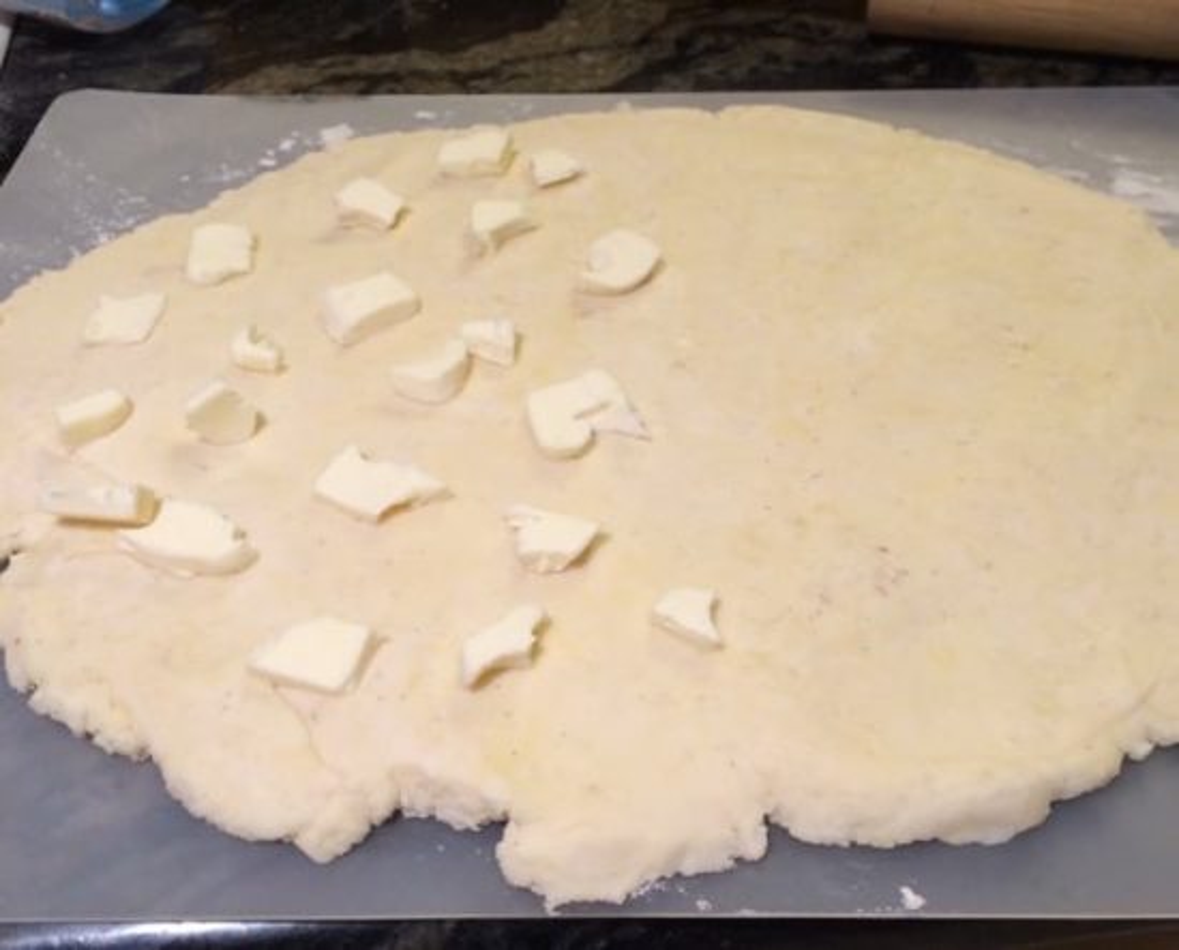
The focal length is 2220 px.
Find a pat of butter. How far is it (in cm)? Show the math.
Pixel: (189, 541)
Endpoints: (118, 532), (256, 552)
Apparent size = √((256 − 118)² + (552 − 532)²) = 139 px
Physical size ≈ 4.1 cm
Distance from the camera = focal length × physical size ÷ apparent size = 2220 × 4.1 ÷ 139 = 65.5 cm
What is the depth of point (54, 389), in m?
0.730
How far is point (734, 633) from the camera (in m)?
0.629
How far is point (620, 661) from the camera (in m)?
0.626
